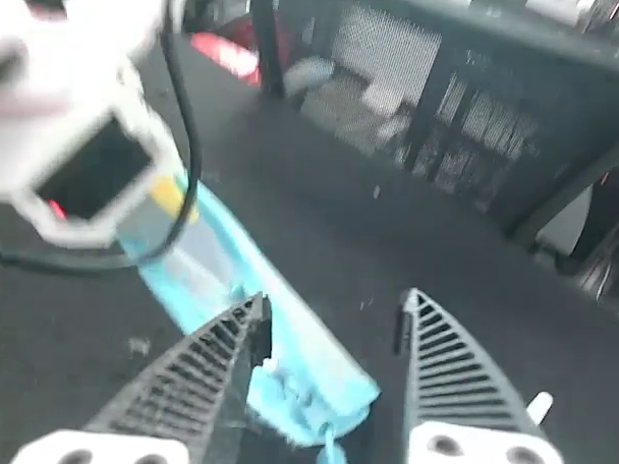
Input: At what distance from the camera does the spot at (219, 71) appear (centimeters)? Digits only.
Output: 63.8
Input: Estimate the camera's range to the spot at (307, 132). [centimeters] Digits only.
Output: 55.8
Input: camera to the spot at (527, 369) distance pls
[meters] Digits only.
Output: 0.365
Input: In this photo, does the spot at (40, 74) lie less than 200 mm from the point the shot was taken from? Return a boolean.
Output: true
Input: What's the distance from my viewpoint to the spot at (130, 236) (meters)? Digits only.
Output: 0.196
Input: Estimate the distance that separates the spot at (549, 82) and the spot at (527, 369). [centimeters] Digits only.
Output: 25.9
